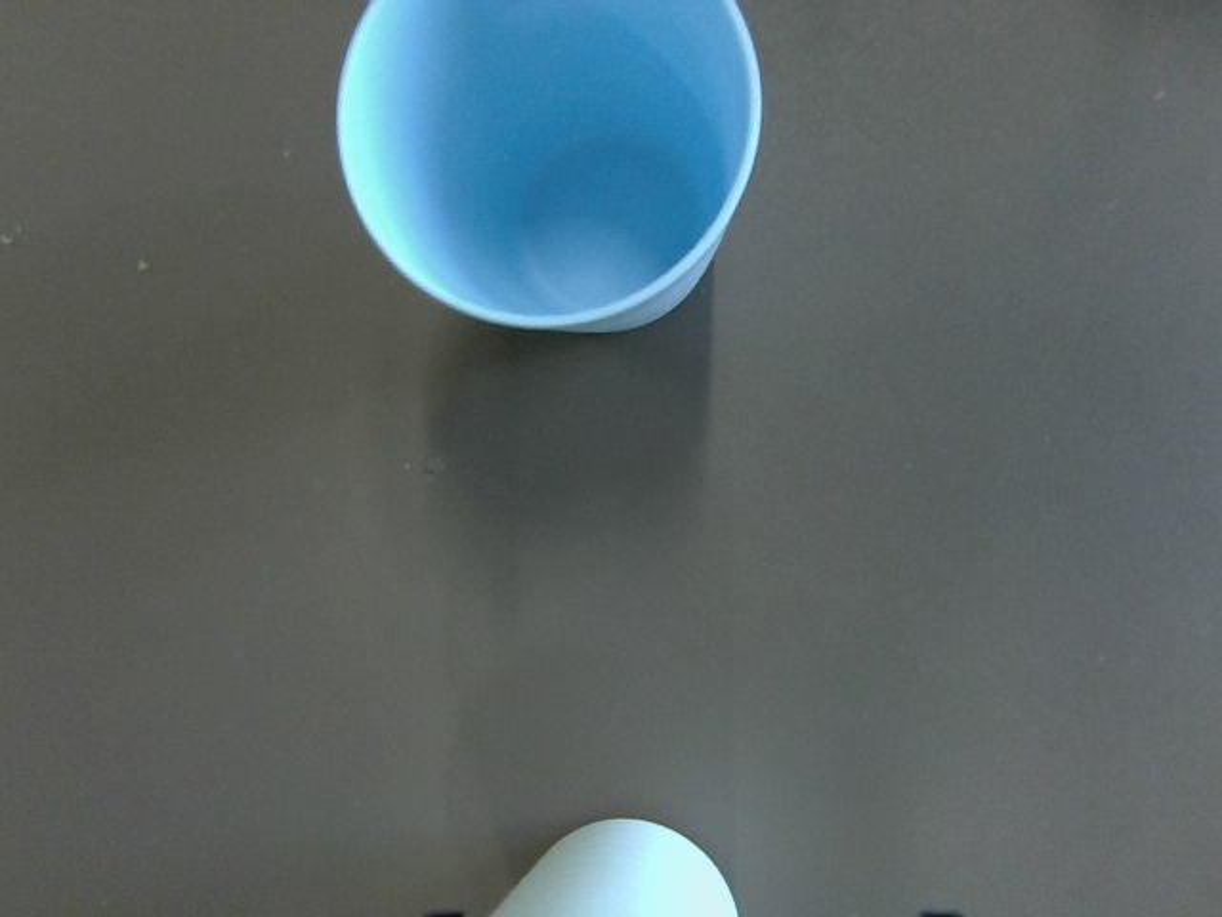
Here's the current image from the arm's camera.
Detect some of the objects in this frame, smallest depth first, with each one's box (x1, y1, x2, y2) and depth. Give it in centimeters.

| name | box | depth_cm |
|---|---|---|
| white cylindrical object | [493, 820, 737, 917] | 19.9 |
| blue plastic cup | [338, 0, 762, 331] | 24.0 |

